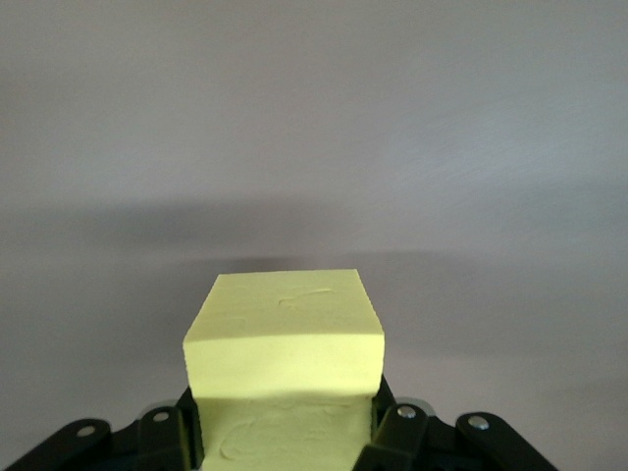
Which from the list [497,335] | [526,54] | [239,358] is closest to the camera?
[239,358]

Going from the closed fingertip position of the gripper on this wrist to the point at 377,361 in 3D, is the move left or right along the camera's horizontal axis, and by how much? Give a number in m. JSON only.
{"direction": "right", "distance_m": 0.030}

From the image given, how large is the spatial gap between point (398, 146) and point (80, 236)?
22.6 centimetres

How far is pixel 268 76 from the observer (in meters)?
0.244

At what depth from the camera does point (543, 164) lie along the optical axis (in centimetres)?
24.4

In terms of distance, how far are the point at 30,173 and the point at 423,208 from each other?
26.9cm

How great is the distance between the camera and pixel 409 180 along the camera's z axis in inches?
9.79

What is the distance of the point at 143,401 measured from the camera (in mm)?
274

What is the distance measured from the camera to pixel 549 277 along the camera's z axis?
25.3cm

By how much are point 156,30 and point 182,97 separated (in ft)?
0.148

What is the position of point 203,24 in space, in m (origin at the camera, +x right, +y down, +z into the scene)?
(-0.073, -0.137, 0.242)

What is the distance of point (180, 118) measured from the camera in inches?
9.85

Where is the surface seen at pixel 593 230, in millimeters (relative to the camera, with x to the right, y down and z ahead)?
(183, -5, 248)

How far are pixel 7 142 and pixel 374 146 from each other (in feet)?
0.818

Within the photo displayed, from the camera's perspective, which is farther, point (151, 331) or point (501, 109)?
point (151, 331)

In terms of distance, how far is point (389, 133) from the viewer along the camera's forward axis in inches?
9.66

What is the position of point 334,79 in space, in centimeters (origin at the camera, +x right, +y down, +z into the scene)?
(1.1, -10.1, 24.3)

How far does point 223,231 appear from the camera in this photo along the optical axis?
0.259 m

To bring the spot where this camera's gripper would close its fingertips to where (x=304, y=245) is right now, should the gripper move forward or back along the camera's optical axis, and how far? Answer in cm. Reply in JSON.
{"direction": "forward", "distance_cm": 9.4}

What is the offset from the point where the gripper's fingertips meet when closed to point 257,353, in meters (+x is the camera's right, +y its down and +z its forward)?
(-0.007, -0.025, -0.050)

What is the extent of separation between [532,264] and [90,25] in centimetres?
33.2

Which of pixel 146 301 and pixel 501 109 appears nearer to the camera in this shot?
pixel 501 109

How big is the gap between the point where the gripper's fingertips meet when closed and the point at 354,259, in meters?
0.110

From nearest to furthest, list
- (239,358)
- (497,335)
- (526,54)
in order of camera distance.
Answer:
(239,358) → (526,54) → (497,335)

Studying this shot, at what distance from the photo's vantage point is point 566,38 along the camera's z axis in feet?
0.766

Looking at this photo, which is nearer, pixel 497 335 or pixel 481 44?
pixel 481 44

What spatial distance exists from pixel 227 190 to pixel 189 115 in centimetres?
5.5
